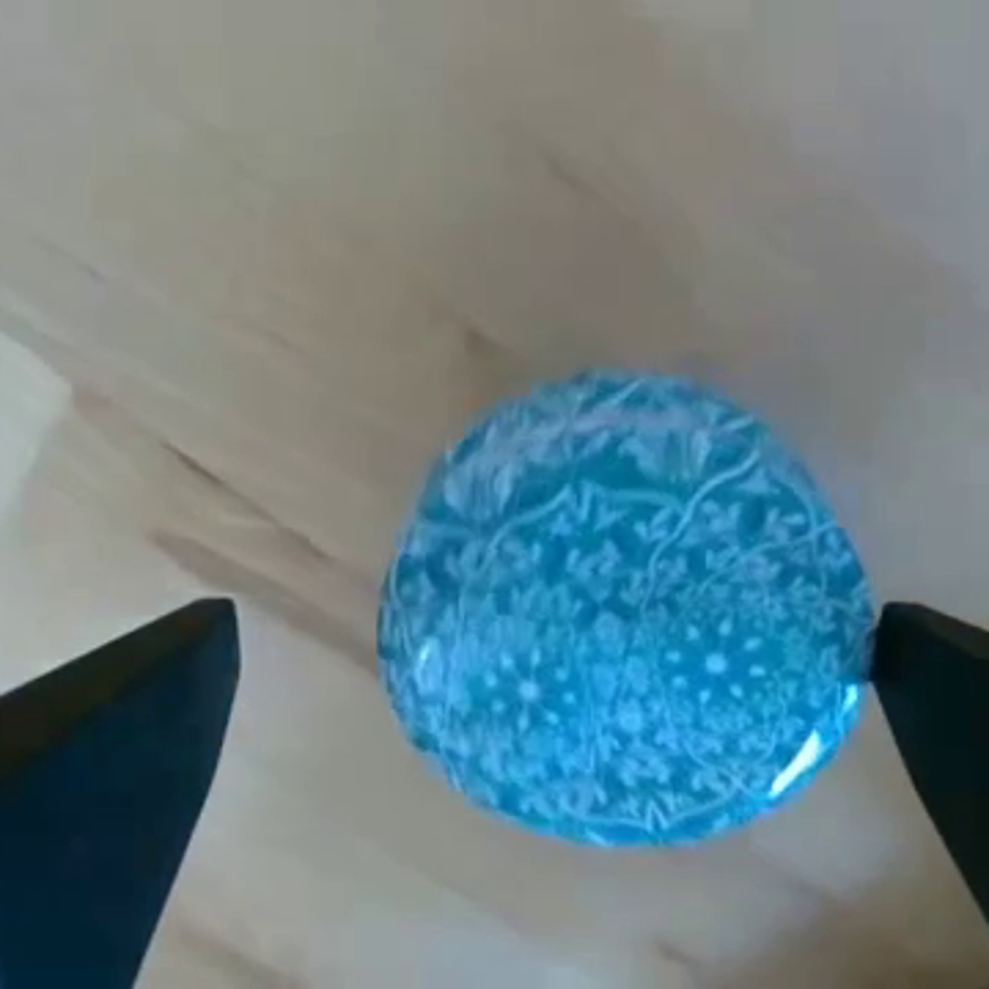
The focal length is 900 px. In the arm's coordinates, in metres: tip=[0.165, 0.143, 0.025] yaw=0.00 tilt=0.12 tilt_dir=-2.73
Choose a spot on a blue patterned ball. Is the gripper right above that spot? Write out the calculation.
Blue patterned ball: pixel (630, 605)
Spot straight below the gripper: (568, 642)
Error right in the image ≈ 0.007 m
Error up in the image ≈ 0.008 m
Image right, in the arm's axes = (cos(yaw), sin(yaw)) = (cos(0.00), sin(0.00)) = (1.000, 0.000)
Image up, in the arm's axes = (-sin(yaw), cos(yaw)) = (0.000, 1.000)
Move = error right * image right + error up * image up = 0.007 * (1.000, 0.000) + 0.008 * (0.000, 1.000) = (0.007, 0.008) m
New position = tip + move = (0.165, 0.143) + (0.007, 0.008) = (0.172, 0.151) m
Length of the move = sqrt(0.007^2 + 0.008^2) = 0.011 m
Lined up (within 0.02 m)? 0.011 < 0.02, so yes
